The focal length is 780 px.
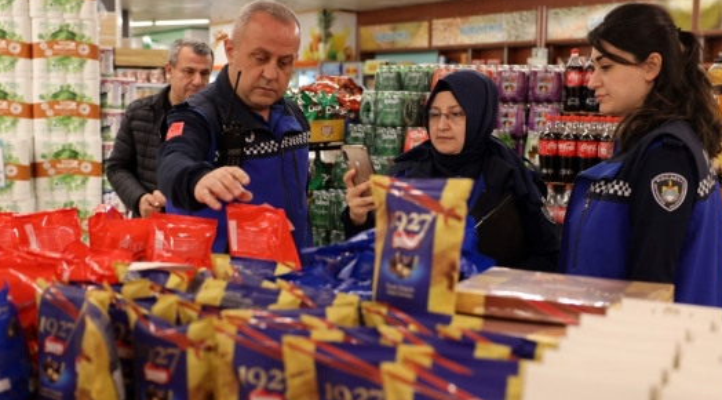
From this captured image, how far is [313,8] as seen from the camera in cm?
1691

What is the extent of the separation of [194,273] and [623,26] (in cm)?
155

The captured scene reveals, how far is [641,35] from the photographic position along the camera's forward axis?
238 cm

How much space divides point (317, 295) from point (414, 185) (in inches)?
10.7

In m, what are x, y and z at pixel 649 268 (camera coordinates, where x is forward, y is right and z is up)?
(2.14, 0.79, -0.19)

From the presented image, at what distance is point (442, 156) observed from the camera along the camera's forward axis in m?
2.79

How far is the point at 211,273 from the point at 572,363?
0.92m

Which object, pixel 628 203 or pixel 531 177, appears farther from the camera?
pixel 531 177

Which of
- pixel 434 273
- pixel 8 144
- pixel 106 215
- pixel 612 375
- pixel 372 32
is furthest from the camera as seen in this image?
pixel 372 32

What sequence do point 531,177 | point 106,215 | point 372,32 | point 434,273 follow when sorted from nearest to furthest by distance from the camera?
point 434,273 < point 106,215 < point 531,177 < point 372,32

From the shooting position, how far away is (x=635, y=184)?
2236 millimetres

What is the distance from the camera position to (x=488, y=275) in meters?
1.66

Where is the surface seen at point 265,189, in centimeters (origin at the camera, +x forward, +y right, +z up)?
(265, -32, 3)

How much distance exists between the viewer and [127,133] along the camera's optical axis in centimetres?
415

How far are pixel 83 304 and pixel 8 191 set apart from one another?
3944 mm

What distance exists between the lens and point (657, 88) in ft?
7.88

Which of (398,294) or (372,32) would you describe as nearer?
(398,294)

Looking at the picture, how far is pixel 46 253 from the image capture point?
173cm

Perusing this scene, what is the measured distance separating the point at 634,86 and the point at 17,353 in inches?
74.0

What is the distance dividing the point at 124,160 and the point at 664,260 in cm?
293

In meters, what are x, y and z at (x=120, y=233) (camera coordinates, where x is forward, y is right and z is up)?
(2.09, -0.64, -0.09)

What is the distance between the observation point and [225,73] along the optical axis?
103 inches

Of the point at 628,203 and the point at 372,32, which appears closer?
the point at 628,203
